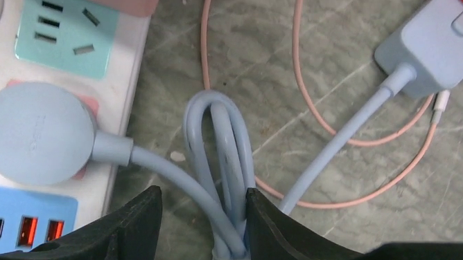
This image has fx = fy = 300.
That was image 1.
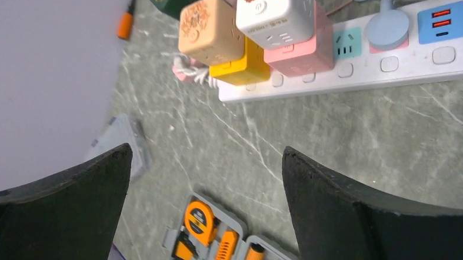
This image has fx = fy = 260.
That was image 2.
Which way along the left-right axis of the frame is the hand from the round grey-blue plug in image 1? right
